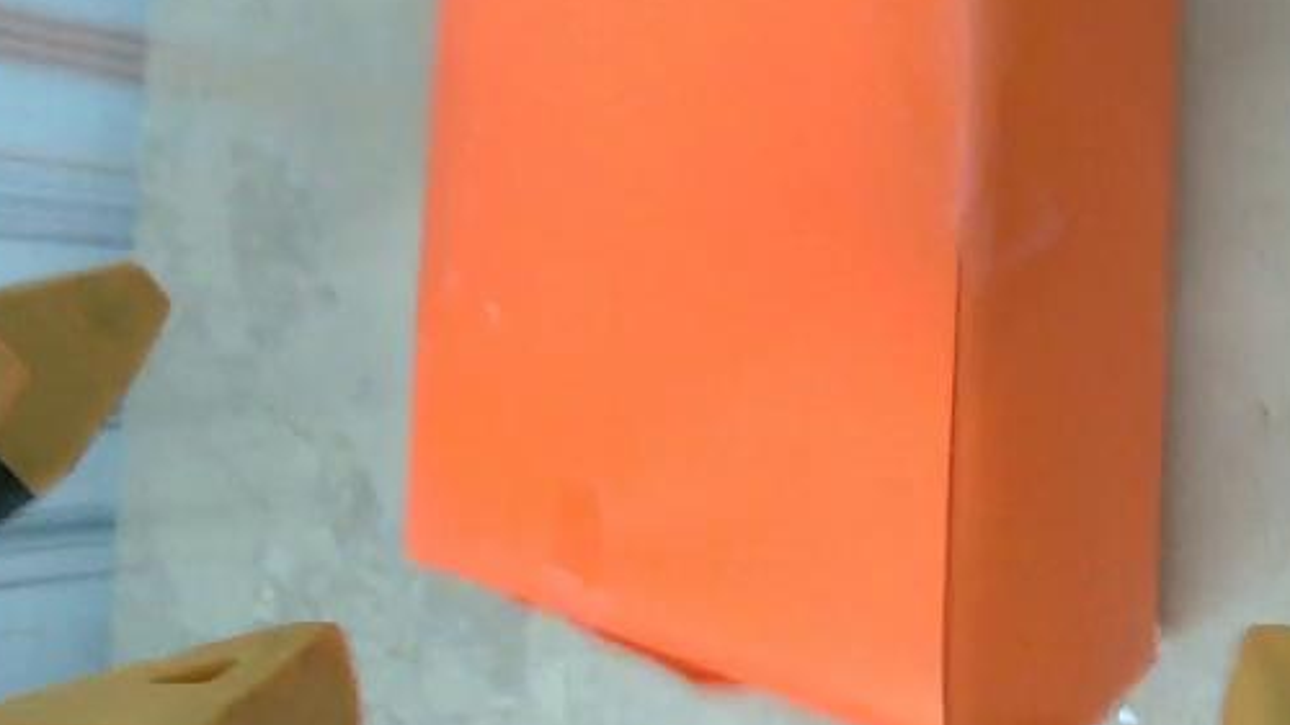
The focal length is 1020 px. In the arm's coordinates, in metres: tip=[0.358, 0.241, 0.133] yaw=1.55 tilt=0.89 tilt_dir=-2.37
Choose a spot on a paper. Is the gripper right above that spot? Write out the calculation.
Paper: at (739, 287)
Where the gripper would land: (1229, 549)
Gap right in the picture ≈ -0.047 m
Gap up in the picture ≈ 0.043 m
Picture right, in the arm's axes = (cos(yaw), sin(yaw)) = (cos(1.55), sin(1.55)) = (0.021, 1.000)
Picture up, in the arm's axes = (-sin(yaw), cos(yaw)) = (-1.000, 0.021)
Move = gap right × picture right + gap up × picture up = -0.047 × (0.021, 1.000) + 0.043 × (-1.000, 0.021) = (-0.044, -0.046) m
New position = tip + move = (0.358, 0.241) + (-0.044, -0.046) = (0.314, 0.195) m
Distance to move = √((-0.044)² + (-0.046)²) = 0.064 m
Lined up (within 0.02 m)? 0.064 ≥ 0.02, so no
